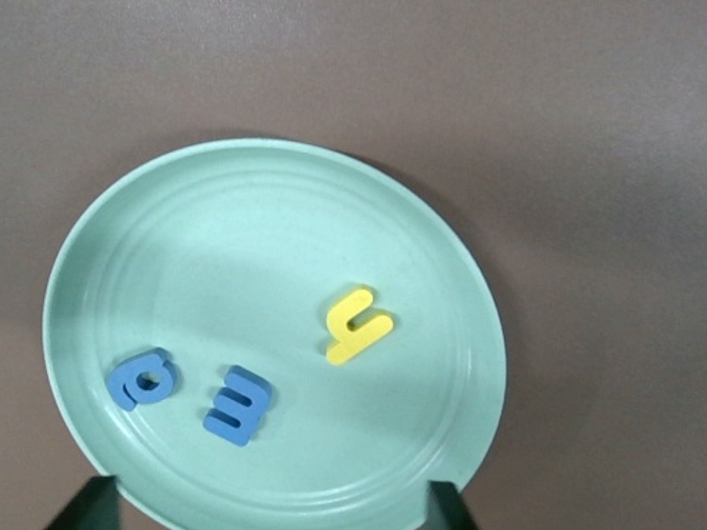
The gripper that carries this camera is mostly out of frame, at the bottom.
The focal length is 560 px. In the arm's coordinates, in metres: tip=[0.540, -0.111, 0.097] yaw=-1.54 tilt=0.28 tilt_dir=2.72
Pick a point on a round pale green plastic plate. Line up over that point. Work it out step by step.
Round pale green plastic plate: pixel (216, 256)
Going straight down, the gripper lands at: (311, 367)
Gap right in the image ≈ -0.041 m
Gap up in the image ≈ 0.052 m
Image right, in the arm's axes = (cos(yaw), sin(yaw)) = (cos(-1.54), sin(-1.54)) = (0.031, -1.000)
Image up, in the arm's axes = (-sin(yaw), cos(yaw)) = (1.000, 0.031)
Move = gap right * image right + gap up * image up = -0.041 * (0.031, -1.000) + 0.052 * (1.000, 0.031) = (0.051, 0.043) m
Goal = tip + move = (0.540, -0.111) + (0.051, 0.043) = (0.591, -0.068) m
Length of the move = sqrt(0.051^2 + 0.043^2) = 0.067 m
Lined up already (within 0.02 m)? 0.067 >= 0.02, so no
